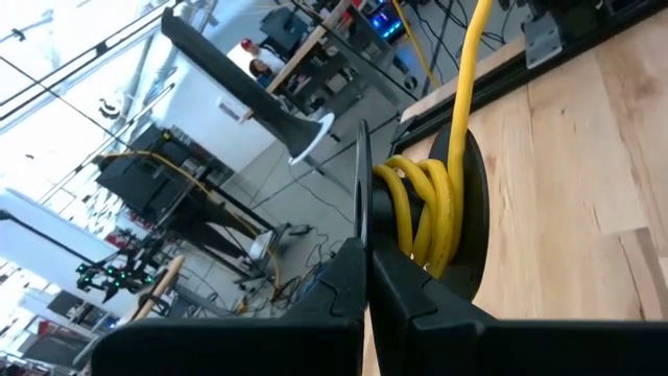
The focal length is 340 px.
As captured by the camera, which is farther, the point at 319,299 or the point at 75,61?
the point at 75,61

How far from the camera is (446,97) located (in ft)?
2.41

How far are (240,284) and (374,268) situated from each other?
314.8 cm

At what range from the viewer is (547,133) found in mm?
445

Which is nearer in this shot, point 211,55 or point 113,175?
point 211,55

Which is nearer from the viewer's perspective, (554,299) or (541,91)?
(554,299)

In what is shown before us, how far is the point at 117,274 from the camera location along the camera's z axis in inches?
87.22

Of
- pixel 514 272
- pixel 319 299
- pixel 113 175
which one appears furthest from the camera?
pixel 113 175

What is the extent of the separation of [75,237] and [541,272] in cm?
421.5

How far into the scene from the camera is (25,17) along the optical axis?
2965 mm

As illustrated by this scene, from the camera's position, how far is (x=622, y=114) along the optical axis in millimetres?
375

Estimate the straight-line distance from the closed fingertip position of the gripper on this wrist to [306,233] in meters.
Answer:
2.78

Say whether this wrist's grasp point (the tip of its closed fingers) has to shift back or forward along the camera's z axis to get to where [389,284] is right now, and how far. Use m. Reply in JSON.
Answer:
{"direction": "back", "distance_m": 0.037}

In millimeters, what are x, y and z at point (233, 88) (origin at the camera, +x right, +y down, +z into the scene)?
(-556, -553, 1811)

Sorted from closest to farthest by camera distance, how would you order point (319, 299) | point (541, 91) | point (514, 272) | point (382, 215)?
point (319, 299) < point (382, 215) < point (514, 272) < point (541, 91)

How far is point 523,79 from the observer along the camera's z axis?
0.56m

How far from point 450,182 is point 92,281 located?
2.83 m

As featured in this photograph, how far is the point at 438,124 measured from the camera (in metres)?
0.68

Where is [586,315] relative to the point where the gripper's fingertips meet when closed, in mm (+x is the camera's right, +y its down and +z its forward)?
(196, 84, 167)

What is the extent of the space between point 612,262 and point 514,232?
10.4cm

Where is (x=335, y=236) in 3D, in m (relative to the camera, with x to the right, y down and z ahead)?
(-0.008, 0.327, 2.448)

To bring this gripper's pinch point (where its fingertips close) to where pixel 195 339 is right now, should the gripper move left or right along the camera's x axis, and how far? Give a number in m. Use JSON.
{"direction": "left", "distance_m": 0.024}

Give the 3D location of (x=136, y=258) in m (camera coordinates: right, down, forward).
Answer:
(-1.378, 0.462, 2.306)

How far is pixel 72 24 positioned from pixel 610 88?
4.22 m

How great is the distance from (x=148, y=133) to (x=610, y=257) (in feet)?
8.77

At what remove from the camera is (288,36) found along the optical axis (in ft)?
11.15

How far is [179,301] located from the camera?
2441 mm
